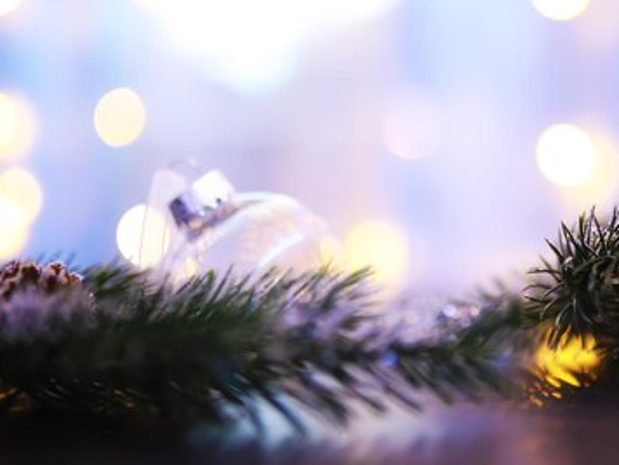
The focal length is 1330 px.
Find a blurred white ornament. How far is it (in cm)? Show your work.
Location: (228, 229)
Edges: (146, 211), (326, 242)
Size in pixels = √((326 − 146)² + (242 − 211)²) = 183 px
True size ≈ 6.9 cm
Depth = focal length × true size ÷ size in pixels = 1330 × 6.9 ÷ 183 = 50.1 cm
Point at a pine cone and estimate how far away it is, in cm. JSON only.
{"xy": [25, 281], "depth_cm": 41.5}
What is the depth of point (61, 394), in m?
0.387
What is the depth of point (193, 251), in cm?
50.2
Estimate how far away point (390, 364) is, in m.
0.379
